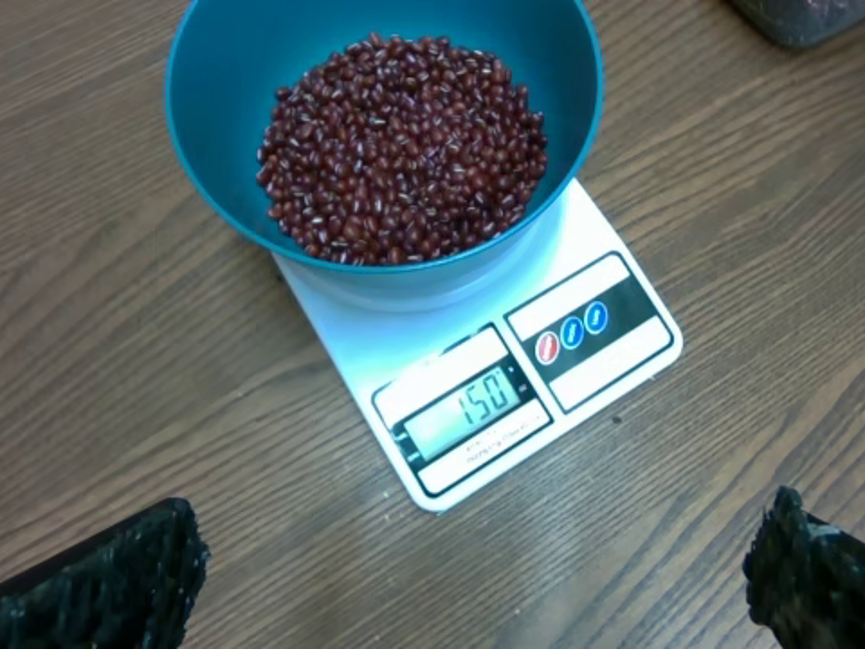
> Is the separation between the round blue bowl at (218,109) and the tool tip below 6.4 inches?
no
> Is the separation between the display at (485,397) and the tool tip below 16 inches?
yes
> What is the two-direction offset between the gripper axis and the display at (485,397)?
left: 0.1 inches, then down: 3.1 inches
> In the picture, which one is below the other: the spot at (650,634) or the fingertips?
the spot at (650,634)
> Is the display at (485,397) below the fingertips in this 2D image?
no
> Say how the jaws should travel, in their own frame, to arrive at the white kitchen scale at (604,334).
right: 2.2 inches, then down: 2.3 inches, then forward: 7.3 inches
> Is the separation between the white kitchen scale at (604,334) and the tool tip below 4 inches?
no
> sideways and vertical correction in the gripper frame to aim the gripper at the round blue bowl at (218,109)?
left: 4.5 inches, then up: 1.8 inches
